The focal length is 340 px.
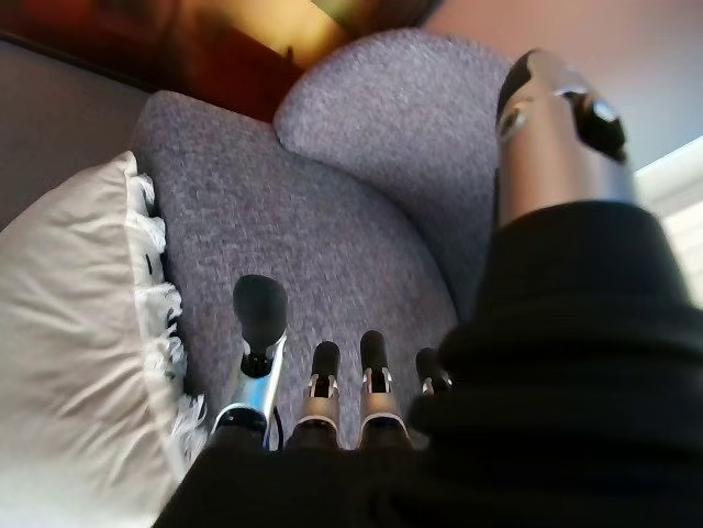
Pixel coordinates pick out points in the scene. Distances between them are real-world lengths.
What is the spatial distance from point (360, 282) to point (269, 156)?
0.837 ft

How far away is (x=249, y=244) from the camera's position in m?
0.44

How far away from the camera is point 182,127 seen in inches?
18.34

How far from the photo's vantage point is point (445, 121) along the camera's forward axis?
26.24 inches

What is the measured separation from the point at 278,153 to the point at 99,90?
0.68 m

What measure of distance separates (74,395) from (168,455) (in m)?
0.10

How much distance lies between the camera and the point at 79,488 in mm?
281

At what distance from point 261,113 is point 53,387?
3.706 feet

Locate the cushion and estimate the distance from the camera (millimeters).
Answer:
(66, 331), 323 millimeters

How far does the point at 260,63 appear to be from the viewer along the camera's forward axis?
3.455 feet

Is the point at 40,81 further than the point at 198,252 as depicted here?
Yes

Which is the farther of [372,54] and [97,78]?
[97,78]

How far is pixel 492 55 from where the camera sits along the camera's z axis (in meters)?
0.64

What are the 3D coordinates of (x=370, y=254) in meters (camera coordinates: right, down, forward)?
(0.042, -0.024, 0.613)

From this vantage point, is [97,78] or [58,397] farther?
[97,78]

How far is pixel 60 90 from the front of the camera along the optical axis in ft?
2.68

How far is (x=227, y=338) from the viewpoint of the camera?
37.5 centimetres

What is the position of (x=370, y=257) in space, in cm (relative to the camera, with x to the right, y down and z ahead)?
(4.1, -1.7, 60.6)
